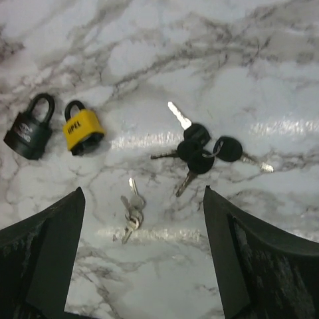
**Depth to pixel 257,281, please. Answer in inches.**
2.8 in.

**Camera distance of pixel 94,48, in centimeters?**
33.7 cm.

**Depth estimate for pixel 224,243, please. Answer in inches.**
4.1 in.

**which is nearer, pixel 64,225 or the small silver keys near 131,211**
Pixel 64,225.

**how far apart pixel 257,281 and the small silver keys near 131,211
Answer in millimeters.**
256 mm.

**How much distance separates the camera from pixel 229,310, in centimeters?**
10.0 cm.

